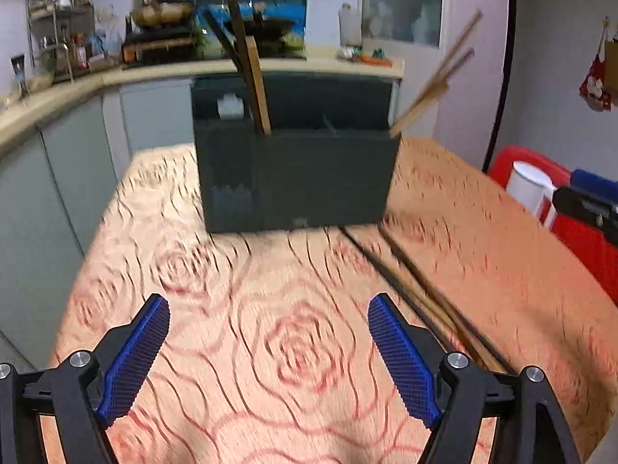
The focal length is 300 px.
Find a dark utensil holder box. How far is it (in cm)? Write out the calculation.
Position in the image: (297, 174)
Edge pixels: (293, 72), (302, 228)
Size in pixels = √((302 − 293)² + (228 − 72)²) = 156 px
Real size ≈ 16.7 cm
Distance = focal length × real size ÷ size in pixels = 300 × 16.7 ÷ 156 = 32.1 cm
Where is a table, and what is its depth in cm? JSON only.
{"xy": [267, 386], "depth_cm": 19.0}
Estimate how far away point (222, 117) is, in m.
0.26
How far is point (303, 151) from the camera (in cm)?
28.2
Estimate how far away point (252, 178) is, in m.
0.29
